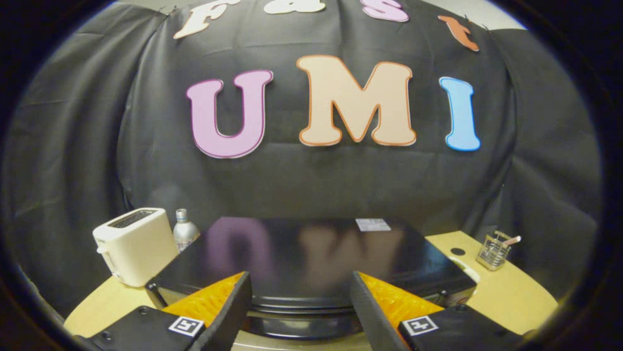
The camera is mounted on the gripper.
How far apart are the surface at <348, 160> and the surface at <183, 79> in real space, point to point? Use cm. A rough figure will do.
Roughly 68cm in a straight line.
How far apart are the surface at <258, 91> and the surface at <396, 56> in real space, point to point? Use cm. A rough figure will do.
Roughly 47cm in a straight line.
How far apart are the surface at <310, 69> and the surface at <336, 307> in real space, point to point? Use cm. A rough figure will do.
Roughly 64cm in a straight line.
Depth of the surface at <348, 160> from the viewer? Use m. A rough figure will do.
Estimated at 0.58m.
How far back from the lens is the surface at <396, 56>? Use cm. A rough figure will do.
Its depth is about 53cm.
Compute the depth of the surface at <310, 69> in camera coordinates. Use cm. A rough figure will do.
The depth is 54cm.
